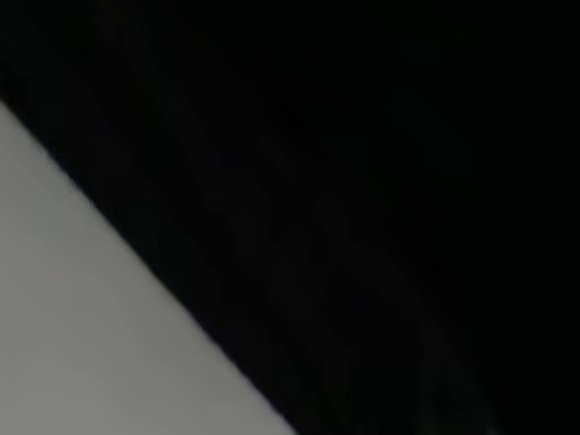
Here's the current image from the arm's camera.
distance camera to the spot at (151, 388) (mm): 283
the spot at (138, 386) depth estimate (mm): 283
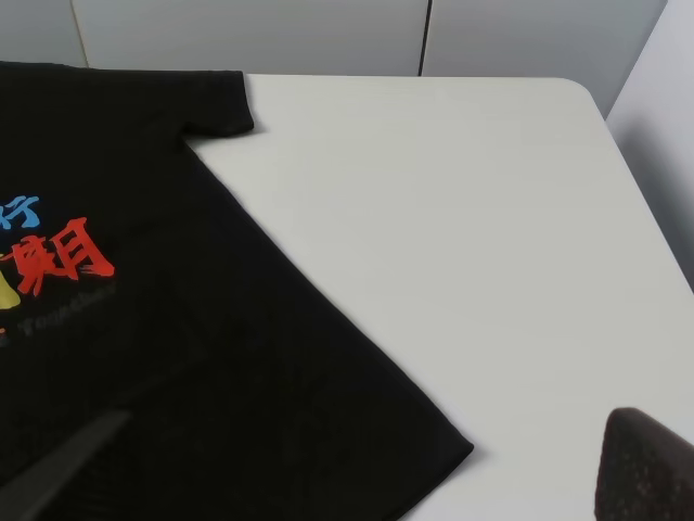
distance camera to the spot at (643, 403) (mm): 423
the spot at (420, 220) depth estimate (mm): 523
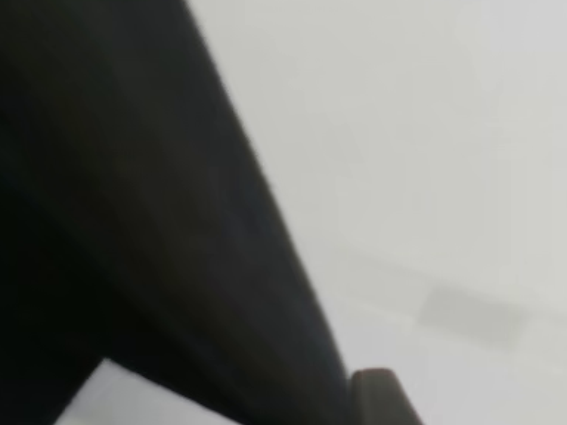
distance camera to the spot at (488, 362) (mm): 507
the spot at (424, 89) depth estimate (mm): 438
